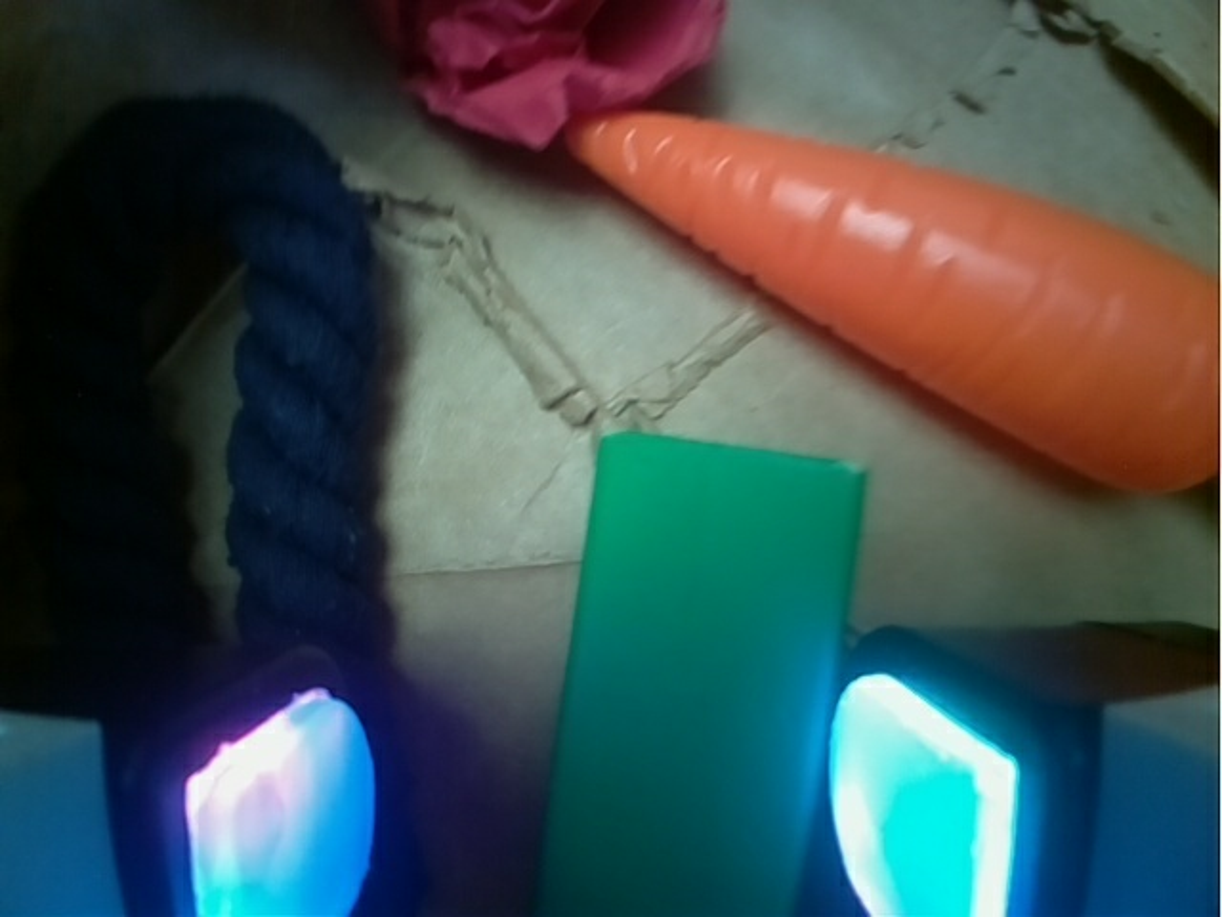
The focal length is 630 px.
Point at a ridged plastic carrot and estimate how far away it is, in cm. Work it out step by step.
Location: (1062, 329)
Edges: (868, 350), (955, 175)
Apparent size = √((955 − 868)² + (350 − 175)²) = 195 px
Actual size ≈ 2.3 cm
Depth = focal length × actual size / apparent size = 630 × 2.3 / 195 = 7.4 cm
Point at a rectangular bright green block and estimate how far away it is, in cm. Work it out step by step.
Location: (718, 545)
Edges: (567, 670), (830, 708)
Apparent size = √((830 − 567)² + (708 − 670)²) = 266 px
Actual size ≈ 2.8 cm
Depth = focal length × actual size / apparent size = 630 × 2.8 / 266 = 6.6 cm
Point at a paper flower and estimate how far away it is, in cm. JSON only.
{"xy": [506, 67], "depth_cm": 7.9}
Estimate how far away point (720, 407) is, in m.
0.091
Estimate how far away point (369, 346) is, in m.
0.084
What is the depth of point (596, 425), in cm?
9.1
